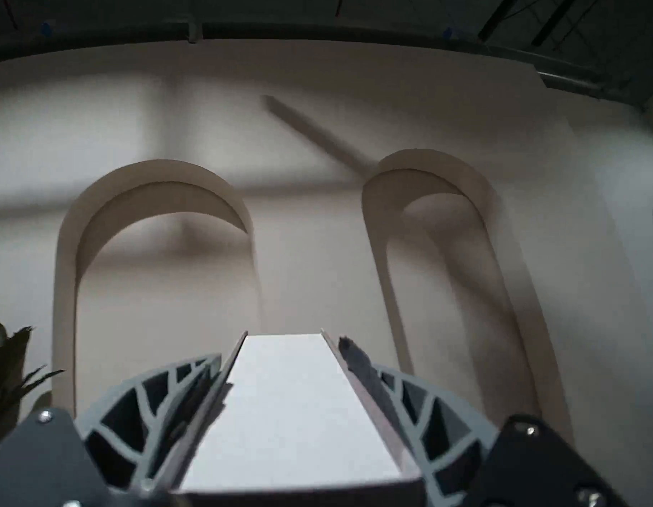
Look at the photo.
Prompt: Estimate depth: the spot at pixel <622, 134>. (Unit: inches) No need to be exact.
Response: ~111 inches

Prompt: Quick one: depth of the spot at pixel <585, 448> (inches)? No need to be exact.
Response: ~56 inches

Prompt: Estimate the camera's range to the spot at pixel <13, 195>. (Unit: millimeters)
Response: ~1230 millimeters

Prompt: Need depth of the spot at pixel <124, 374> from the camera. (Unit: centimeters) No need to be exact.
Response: ~128 centimeters

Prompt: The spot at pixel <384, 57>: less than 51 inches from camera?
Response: no

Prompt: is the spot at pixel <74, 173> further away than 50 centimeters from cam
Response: yes

